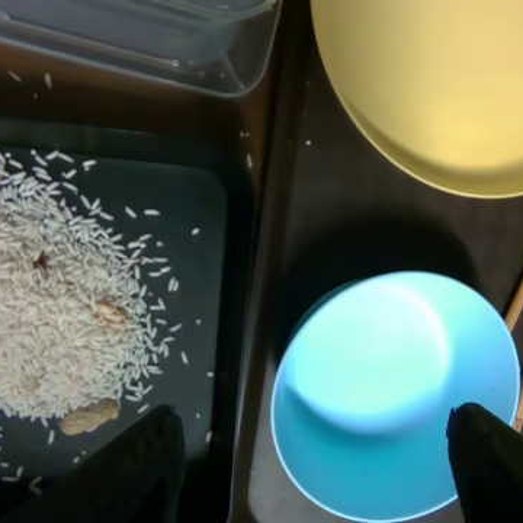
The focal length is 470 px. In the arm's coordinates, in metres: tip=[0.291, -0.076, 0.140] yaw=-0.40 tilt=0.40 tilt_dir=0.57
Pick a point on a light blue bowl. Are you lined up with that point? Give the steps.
Light blue bowl: at (397, 385)
Spot straight below the gripper: (243, 293)
Gap right in the picture ≈ 0.085 m
Gap up in the picture ≈ -0.055 m
Picture right, in the arm's axes = (cos(yaw), sin(yaw)) = (cos(-0.40), sin(-0.40)) = (0.921, -0.389)
Picture up, in the arm's axes = (-sin(yaw), cos(yaw)) = (0.389, 0.921)
Move = gap right × picture right + gap up × picture up = 0.085 × (0.921, -0.389) + (-0.055) × (0.389, 0.921) = (0.057, -0.084) m
Goal = tip + move = (0.291, -0.076) + (0.057, -0.084) = (0.348, -0.160) m
Length of the move = √(0.057² + (-0.084)²) = 0.102 m
Lined up (within 0.02 m)? 0.102 ≥ 0.02, so no
